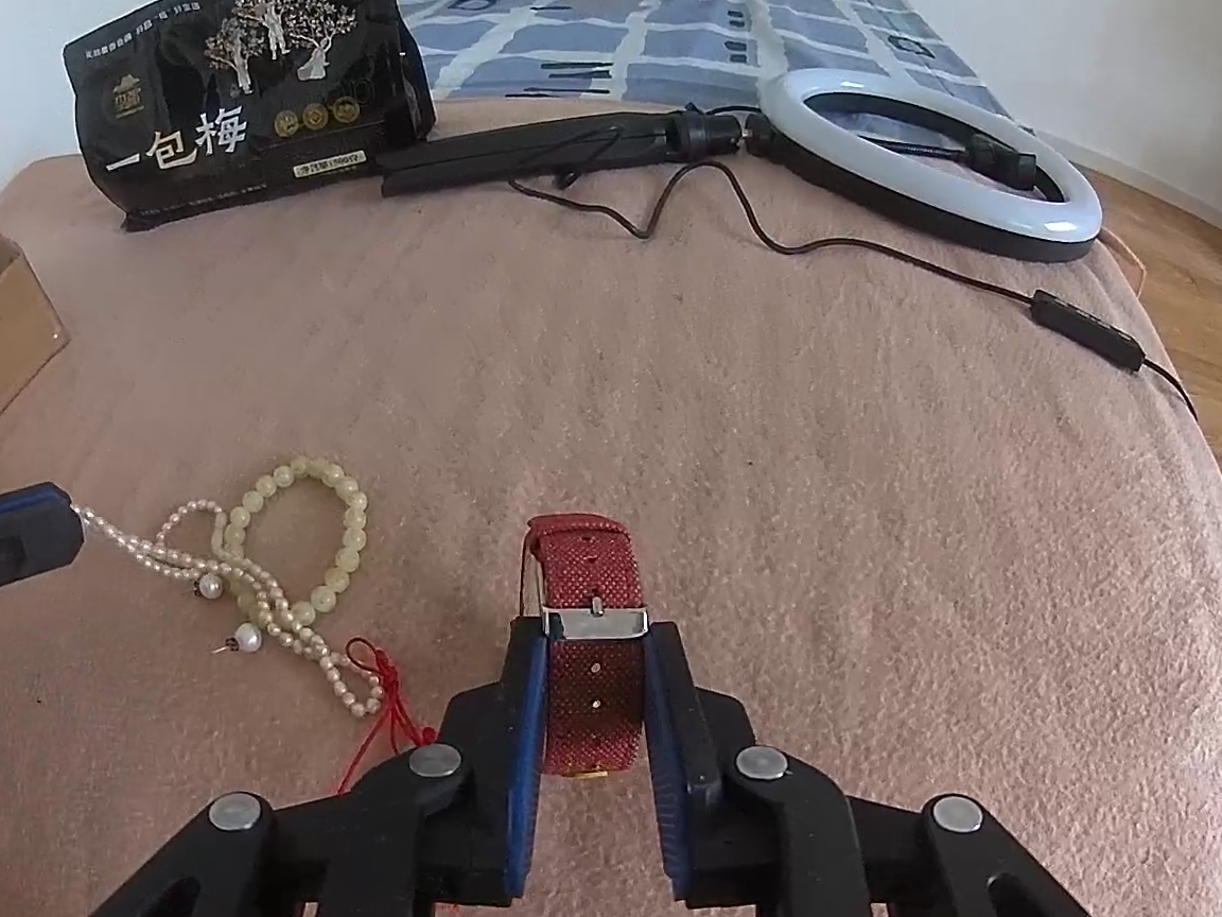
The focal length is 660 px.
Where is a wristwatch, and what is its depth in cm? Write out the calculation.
Position in the image: (588, 591)
Opposite edges: (547, 648), (643, 638)
Size in pixels = sqrt((643 - 547)^2 + (648 - 638)^2) = 97 px
True size: about 1.7 cm
Distance = focal length * true size / size in pixels = 660 * 1.7 / 97 = 11.6 cm
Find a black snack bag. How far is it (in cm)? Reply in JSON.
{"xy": [269, 79], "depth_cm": 30.5}
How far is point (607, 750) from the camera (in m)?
0.12
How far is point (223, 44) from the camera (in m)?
0.28
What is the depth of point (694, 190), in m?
0.33
